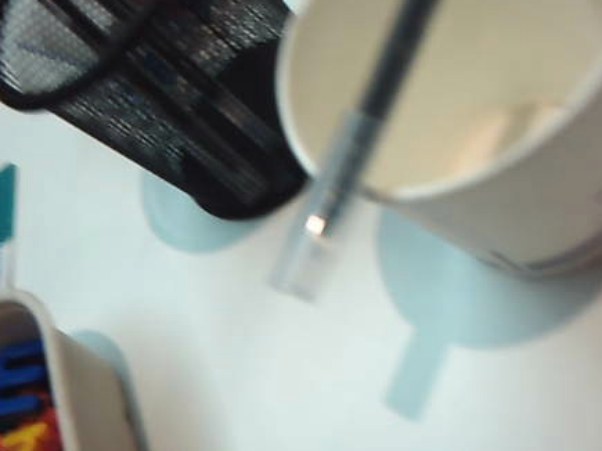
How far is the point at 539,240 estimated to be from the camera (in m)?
0.152

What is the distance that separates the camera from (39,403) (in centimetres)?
23.9

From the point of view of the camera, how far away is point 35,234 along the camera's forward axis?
1.077 feet

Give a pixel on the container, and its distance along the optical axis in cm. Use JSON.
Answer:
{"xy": [137, 60], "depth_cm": 17.2}

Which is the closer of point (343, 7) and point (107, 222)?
point (343, 7)

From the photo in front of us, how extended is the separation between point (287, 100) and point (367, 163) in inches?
1.28

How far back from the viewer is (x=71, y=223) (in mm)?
315

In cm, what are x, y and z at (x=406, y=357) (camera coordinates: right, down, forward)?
(3.3, 4.2, 19.7)

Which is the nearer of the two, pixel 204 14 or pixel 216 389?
pixel 204 14

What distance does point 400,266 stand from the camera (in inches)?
8.25

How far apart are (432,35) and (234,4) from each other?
0.060m

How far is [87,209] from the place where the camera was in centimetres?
31.2

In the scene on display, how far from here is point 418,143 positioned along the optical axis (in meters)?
0.192

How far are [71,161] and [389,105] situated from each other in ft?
0.836

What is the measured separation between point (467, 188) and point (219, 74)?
10.5 cm

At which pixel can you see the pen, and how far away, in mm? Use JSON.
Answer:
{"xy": [366, 119], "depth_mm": 119}

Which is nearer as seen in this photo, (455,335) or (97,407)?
(455,335)

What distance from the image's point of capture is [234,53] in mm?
195

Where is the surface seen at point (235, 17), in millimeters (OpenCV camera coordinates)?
(-20, -63, 193)
